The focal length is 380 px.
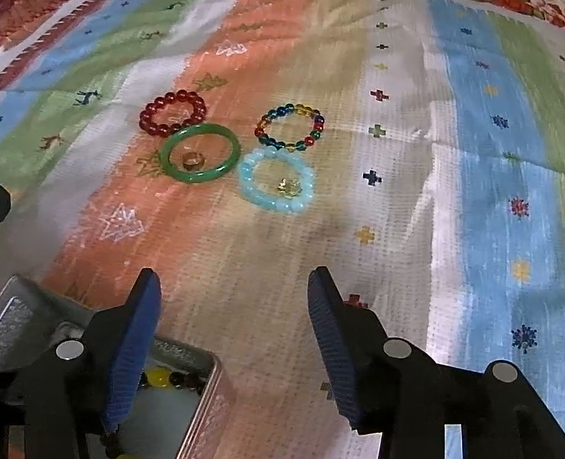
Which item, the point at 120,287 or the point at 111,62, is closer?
the point at 120,287

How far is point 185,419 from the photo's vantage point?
201 millimetres

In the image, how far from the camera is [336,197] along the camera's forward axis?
0.299m

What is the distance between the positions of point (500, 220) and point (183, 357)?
265mm

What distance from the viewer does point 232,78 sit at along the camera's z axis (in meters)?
0.396

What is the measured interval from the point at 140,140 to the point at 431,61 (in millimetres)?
352

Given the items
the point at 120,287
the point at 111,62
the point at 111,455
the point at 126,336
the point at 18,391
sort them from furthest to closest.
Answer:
1. the point at 111,62
2. the point at 120,287
3. the point at 111,455
4. the point at 126,336
5. the point at 18,391

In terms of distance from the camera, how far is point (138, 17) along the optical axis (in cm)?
50.6

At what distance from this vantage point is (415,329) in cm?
23.1

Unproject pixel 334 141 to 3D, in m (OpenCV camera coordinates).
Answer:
(0.048, -0.079, 0.332)

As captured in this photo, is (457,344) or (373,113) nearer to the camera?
(457,344)

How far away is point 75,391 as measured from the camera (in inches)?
2.55

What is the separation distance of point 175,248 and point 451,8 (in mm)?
585

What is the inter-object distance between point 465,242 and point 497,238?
0.033 m

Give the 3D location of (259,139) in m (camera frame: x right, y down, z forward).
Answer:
(-0.020, -0.083, 0.338)

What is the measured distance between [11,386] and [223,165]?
0.273 metres

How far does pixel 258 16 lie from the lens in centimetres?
48.0

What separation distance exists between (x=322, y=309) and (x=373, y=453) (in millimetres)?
137

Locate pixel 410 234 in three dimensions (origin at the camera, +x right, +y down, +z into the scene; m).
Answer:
(0.098, 0.006, 0.276)

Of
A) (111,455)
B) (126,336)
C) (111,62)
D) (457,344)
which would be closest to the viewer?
(126,336)

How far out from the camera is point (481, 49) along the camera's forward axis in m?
0.435

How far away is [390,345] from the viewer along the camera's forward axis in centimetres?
8.3

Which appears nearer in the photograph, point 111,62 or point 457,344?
point 457,344
